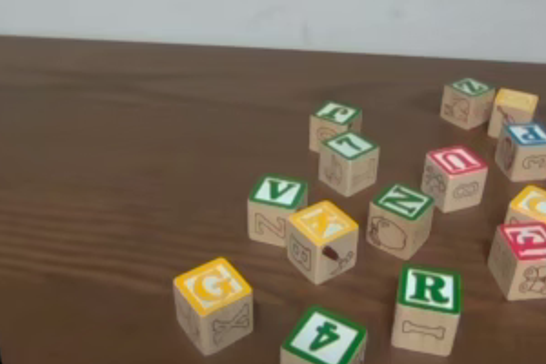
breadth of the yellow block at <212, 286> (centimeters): 2.8
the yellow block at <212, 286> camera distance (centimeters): 29.2
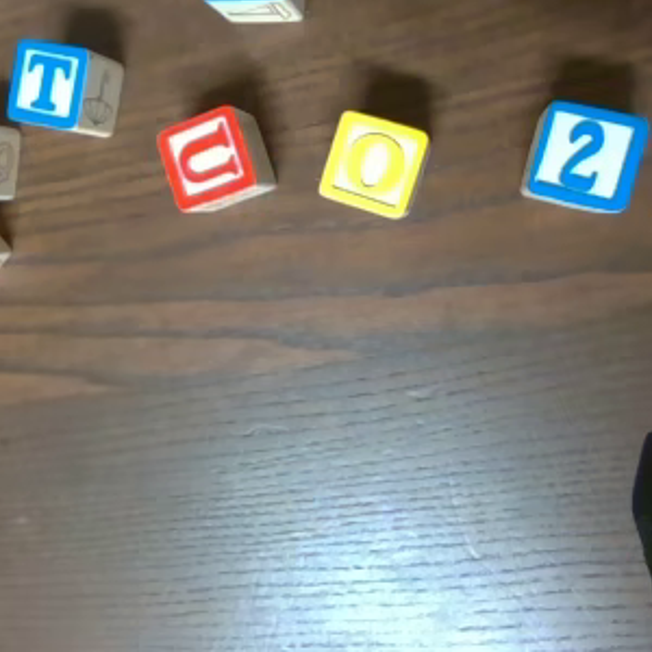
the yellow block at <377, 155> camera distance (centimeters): 23.3
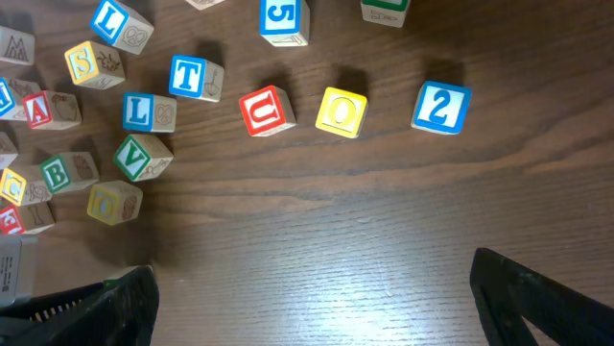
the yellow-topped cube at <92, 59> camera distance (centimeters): 26.3
